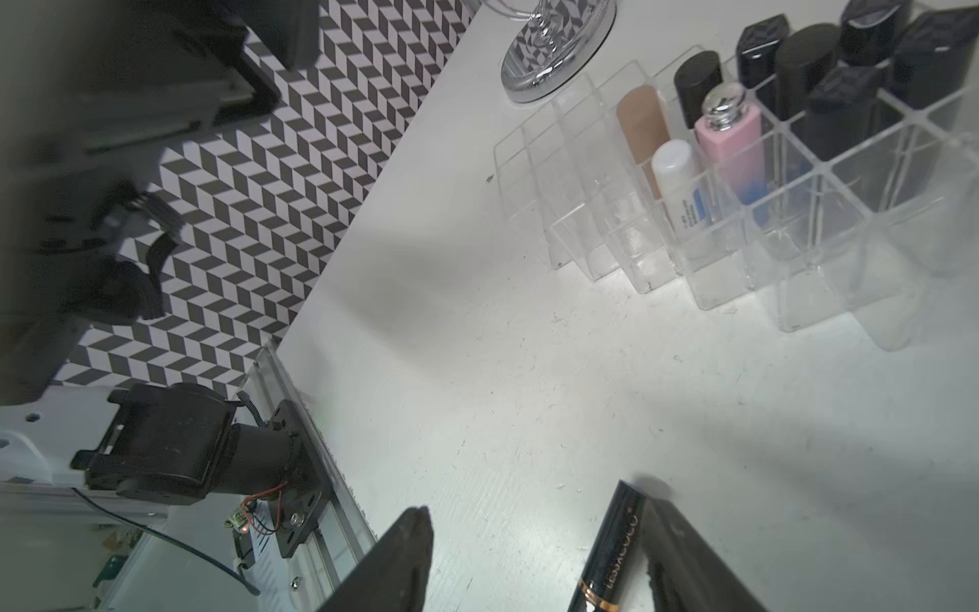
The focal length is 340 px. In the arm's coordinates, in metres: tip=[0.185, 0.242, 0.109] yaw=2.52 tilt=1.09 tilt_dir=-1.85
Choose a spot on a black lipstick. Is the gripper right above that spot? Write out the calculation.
Black lipstick: pixel (610, 551)
Where the gripper would land: (635, 526)
Error right in the picture: about -0.012 m
Error up in the picture: about -0.010 m
Picture right, in the arm's axes = (cos(yaw), sin(yaw)) = (cos(2.52), sin(2.52)) = (-0.813, 0.582)
Picture up, in the arm's axes = (-sin(yaw), cos(yaw)) = (-0.582, -0.813)
Move = error right * picture right + error up * picture up = -0.012 * (-0.813, 0.582) + (-0.010) * (-0.582, -0.813) = (0.016, 0.001) m
Target = tip + move = (0.185, 0.242) + (0.016, 0.001) = (0.201, 0.243) m
Length of the move = sqrt(0.016^2 + 0.001^2) = 0.016 m
Lined up (within 0.02 m)? 0.016 < 0.02, so yes
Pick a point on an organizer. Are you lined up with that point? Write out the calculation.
Organizer: pixel (710, 275)
Where the gripper would land: (635, 526)
Error right in the picture: about 0.059 m
Error up in the picture: about 0.116 m
Picture right, in the arm's axes = (cos(yaw), sin(yaw)) = (cos(2.52), sin(2.52)) = (-0.813, 0.582)
Picture up, in the arm's axes = (-sin(yaw), cos(yaw)) = (-0.582, -0.813)
Move = error right * picture right + error up * picture up = 0.059 * (-0.813, 0.582) + 0.116 * (-0.582, -0.813) = (-0.115, -0.060) m
Target = tip + move = (0.185, 0.242) + (-0.115, -0.060) = (0.070, 0.182) m
Length of the move = sqrt((-0.115)^2 + (-0.060)^2) = 0.130 m
Lined up (within 0.02 m)? 0.130 >= 0.02, so no
